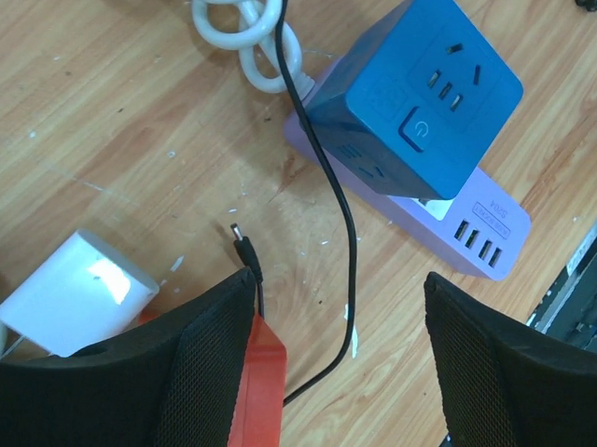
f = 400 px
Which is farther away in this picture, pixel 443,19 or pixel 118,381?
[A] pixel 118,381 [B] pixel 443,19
B
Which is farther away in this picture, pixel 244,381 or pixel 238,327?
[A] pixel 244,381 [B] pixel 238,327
A
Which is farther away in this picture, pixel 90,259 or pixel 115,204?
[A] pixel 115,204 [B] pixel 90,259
A
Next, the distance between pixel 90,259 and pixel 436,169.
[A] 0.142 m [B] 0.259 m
A
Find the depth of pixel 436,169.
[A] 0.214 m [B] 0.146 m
B
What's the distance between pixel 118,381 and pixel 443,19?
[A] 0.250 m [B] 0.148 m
B
